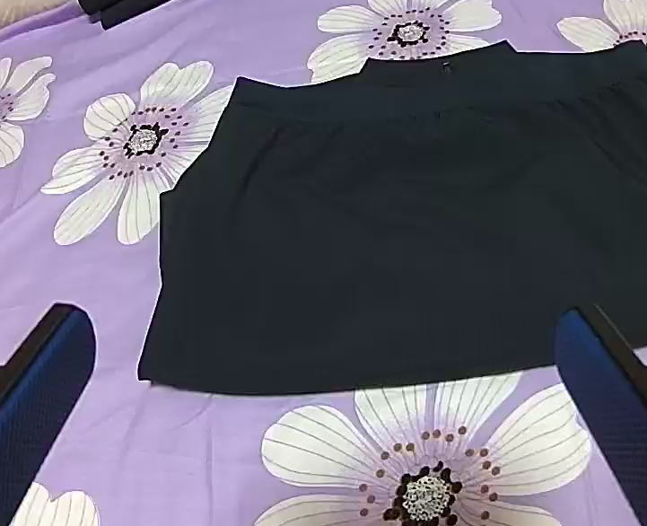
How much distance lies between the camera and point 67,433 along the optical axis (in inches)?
15.98

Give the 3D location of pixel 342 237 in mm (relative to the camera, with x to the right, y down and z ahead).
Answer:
(15, -21, 445)

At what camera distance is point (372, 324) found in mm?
409

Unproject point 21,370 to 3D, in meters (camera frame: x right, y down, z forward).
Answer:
(-0.055, 0.022, 0.091)

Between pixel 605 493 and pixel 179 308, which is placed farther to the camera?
pixel 179 308

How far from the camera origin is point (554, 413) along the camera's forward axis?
364mm

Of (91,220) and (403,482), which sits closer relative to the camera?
(403,482)

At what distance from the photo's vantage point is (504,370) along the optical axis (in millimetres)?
380

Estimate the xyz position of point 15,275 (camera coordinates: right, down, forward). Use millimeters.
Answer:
(-310, 25, 499)

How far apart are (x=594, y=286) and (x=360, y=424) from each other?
0.20 meters

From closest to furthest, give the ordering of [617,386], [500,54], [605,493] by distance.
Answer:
[617,386], [605,493], [500,54]

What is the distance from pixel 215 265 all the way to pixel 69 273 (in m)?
0.17

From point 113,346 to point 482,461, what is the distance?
12.05 inches

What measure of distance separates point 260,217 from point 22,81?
47.9cm

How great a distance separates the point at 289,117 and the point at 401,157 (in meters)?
0.12

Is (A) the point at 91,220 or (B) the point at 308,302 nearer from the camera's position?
(B) the point at 308,302

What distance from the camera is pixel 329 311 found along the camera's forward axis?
1.379 feet

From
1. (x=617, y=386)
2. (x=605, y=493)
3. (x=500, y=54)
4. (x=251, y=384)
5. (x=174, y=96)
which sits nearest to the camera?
(x=617, y=386)

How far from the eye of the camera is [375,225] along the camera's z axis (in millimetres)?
446

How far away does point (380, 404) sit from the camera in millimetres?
390

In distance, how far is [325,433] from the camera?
0.39m

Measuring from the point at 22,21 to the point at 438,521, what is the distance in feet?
2.84

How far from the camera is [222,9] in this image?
683 millimetres
